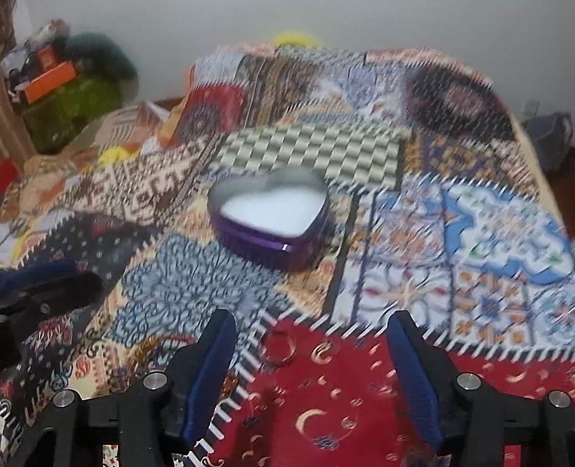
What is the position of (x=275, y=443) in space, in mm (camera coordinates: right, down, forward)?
(-7, 90, 119)

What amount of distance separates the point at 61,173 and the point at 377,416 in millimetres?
1067

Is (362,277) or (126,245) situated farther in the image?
(126,245)

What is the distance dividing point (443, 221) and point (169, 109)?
0.993m

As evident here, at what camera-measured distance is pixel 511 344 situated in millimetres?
169

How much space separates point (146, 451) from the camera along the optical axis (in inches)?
2.05

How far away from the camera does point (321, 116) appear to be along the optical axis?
53.1cm

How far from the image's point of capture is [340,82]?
0.676 metres

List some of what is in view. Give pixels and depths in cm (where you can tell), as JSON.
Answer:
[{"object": "quilt", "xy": [502, 269], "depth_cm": 21.7}, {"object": "heart box", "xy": [268, 218], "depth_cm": 25.2}, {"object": "small ring", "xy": [276, 346]}, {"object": "beaded bracelet", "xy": [159, 347]}]

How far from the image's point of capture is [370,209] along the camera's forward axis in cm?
28.7

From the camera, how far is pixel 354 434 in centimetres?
12.3

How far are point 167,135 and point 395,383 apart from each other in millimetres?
719

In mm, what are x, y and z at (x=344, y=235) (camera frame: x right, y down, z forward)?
(47, 1, 267)

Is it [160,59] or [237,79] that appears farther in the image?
[160,59]

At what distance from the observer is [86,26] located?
1336 mm

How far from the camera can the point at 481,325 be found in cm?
18.3

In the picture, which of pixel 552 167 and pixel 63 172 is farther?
pixel 552 167

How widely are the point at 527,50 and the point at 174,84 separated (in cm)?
182.3
